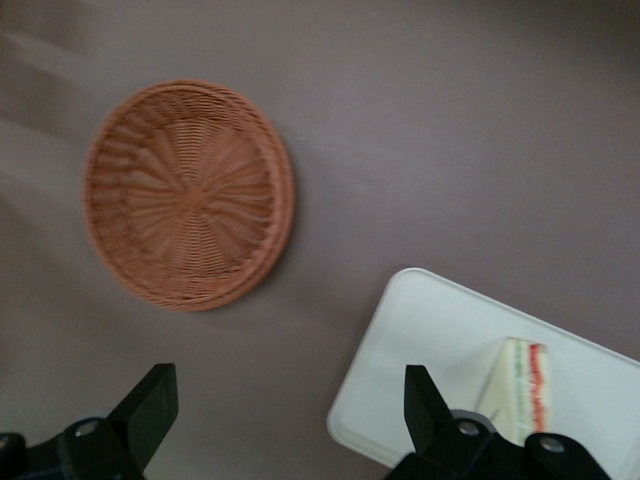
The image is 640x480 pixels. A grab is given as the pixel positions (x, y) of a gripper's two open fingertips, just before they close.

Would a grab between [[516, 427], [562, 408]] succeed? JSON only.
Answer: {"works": false, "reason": "finger_hits_object"}

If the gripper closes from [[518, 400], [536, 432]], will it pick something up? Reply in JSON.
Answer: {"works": true}

